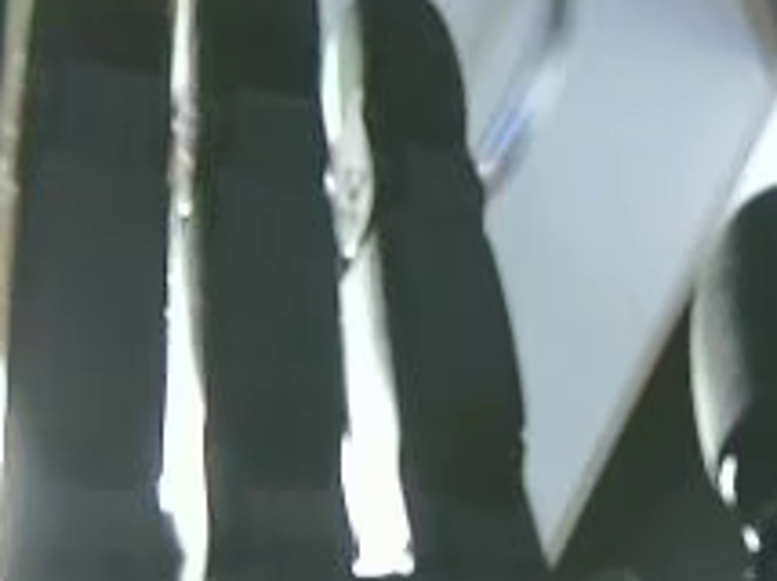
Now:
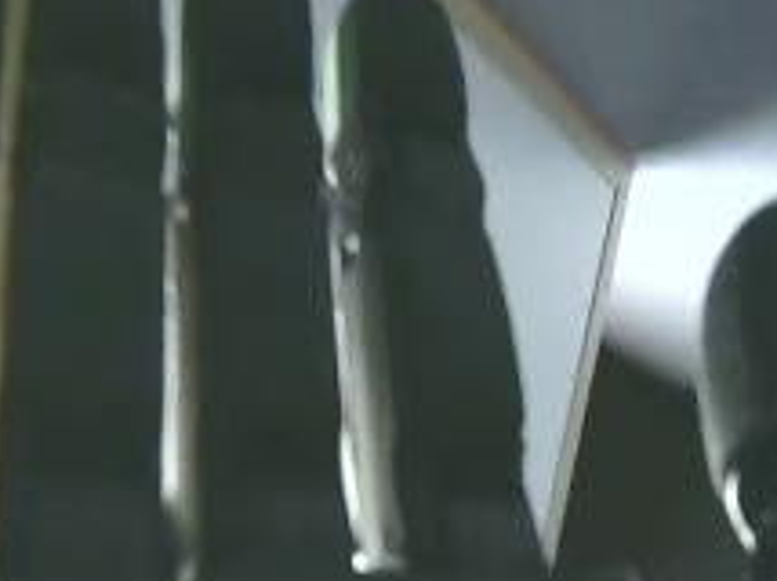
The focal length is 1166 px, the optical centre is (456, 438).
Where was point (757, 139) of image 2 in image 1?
out of view
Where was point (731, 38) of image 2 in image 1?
out of view
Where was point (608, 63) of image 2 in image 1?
out of view
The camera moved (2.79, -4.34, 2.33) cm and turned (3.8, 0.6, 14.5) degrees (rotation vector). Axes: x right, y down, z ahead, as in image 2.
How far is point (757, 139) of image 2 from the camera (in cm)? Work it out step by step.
Match in image 1: out of view, so can't triangulate
Estimated depth: about 45.3 cm
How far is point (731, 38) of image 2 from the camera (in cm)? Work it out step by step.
Match in image 1: out of view, so can't triangulate
Estimated depth: about 38.1 cm
